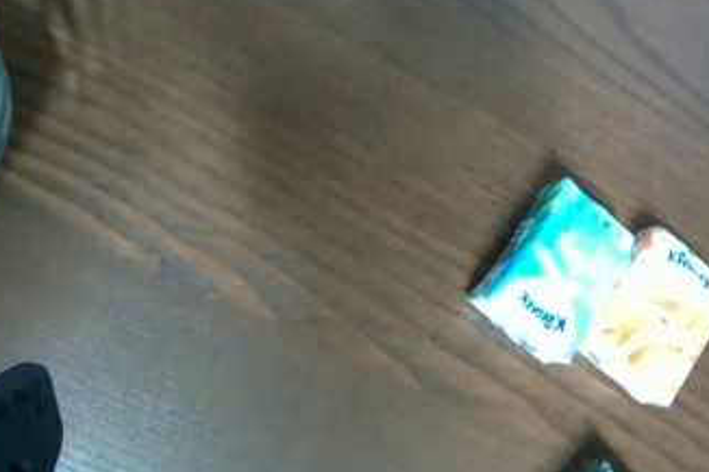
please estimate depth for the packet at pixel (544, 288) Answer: approx. 32.9 cm
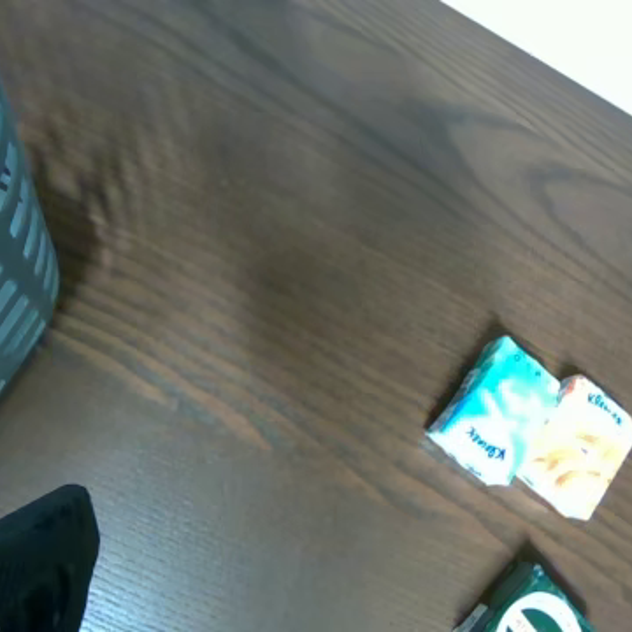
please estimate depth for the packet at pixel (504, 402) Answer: approx. 33.2 cm
